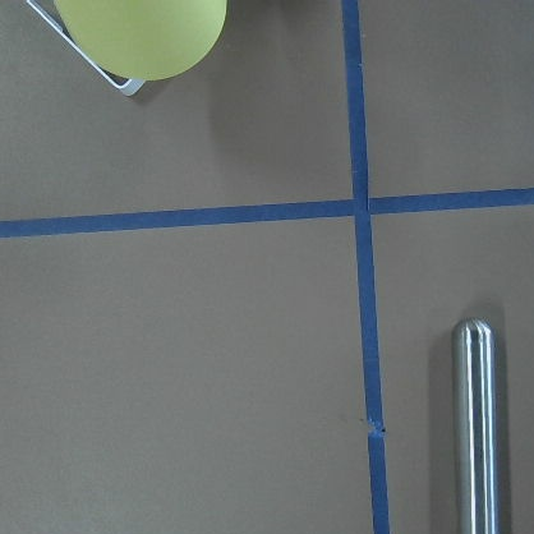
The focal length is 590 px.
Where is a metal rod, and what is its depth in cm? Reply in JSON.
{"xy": [473, 339], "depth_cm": 34.6}
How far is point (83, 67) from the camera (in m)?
0.355
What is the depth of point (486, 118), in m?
0.356
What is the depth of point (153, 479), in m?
0.366
